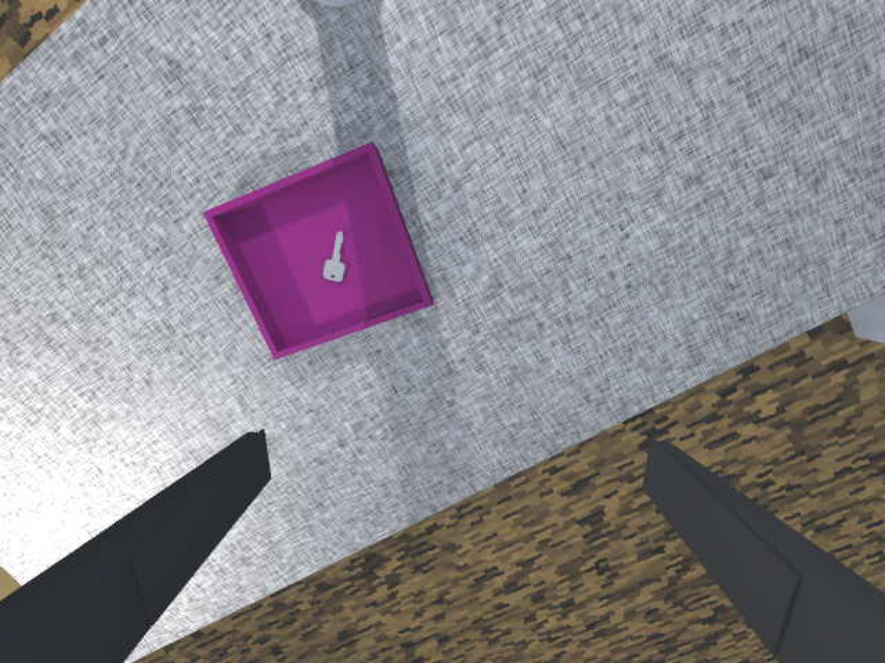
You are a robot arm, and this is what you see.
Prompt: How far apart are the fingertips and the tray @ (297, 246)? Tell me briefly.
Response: 33.0 centimeters from the fingertips.

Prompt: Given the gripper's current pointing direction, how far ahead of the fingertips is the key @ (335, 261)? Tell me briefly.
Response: 27.4 centimeters from the fingertips.

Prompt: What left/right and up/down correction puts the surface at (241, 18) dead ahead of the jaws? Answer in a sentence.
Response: The move is 20.1 centimeters to the left and 26.6 centimeters up.

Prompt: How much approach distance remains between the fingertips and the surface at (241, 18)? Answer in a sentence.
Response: I'd say 28.2 centimeters.

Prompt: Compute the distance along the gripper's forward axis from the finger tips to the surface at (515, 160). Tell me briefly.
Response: Roughly 28.1 centimeters.

